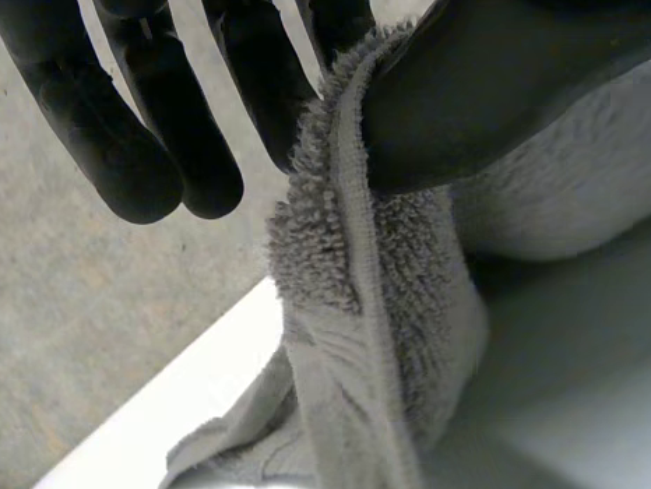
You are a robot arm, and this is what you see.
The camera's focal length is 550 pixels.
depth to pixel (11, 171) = 62.1 cm.
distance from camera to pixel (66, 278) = 64.9 cm.
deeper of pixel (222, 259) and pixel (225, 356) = Pixel (222, 259).
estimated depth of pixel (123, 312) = 67.4 cm.
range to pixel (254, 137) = 70.9 cm.
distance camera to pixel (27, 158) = 62.5 cm.
